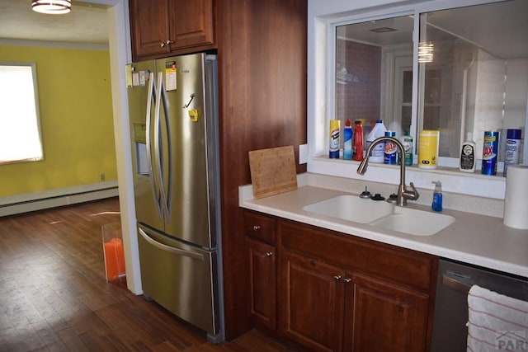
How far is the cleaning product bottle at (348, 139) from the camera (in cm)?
270.5
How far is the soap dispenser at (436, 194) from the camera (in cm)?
215.8
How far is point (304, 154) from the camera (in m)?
2.818
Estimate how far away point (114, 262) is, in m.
3.480
